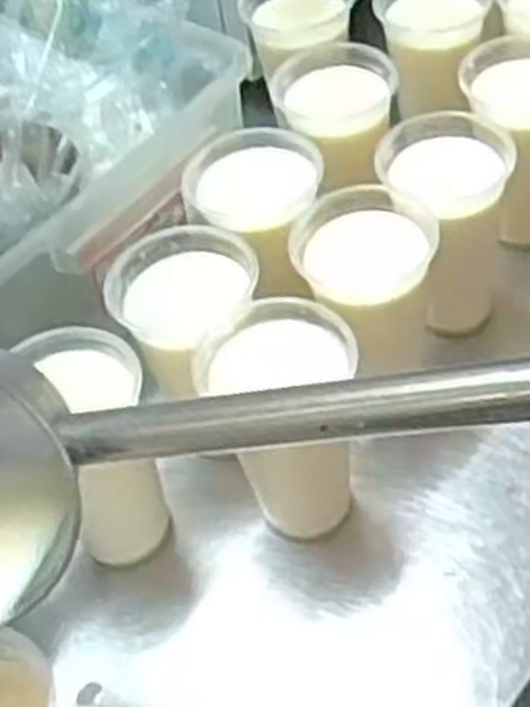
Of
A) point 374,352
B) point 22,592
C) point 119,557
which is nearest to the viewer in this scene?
point 22,592

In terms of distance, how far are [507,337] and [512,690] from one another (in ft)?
0.844

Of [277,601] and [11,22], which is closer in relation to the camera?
[277,601]

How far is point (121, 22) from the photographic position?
80.7cm

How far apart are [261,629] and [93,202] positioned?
28.8 centimetres

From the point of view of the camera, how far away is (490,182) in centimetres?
67.2

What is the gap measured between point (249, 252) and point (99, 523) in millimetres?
187

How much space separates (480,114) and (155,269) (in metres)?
0.237

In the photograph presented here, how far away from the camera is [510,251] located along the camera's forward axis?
81.0 cm

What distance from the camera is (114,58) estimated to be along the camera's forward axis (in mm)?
824

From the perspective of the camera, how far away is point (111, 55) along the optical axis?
2.710 ft

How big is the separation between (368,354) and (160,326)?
7.39 inches

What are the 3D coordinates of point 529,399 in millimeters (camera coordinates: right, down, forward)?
(86, 15, 355)

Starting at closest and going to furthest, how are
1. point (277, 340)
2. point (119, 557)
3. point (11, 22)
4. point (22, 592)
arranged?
point (22, 592) → point (277, 340) → point (119, 557) → point (11, 22)

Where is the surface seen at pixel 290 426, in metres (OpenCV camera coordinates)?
(0.009, 0.026, 0.402)

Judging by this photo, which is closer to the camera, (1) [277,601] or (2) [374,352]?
(1) [277,601]

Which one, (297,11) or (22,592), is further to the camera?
(297,11)

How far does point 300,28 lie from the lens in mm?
821

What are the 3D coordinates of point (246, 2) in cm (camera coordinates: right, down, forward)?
(-1.4, -27.0, 84.5)

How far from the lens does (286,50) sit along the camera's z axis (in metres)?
0.833

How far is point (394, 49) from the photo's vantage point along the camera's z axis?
792 mm

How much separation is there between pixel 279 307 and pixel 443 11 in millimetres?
322

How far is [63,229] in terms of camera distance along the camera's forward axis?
69.4cm
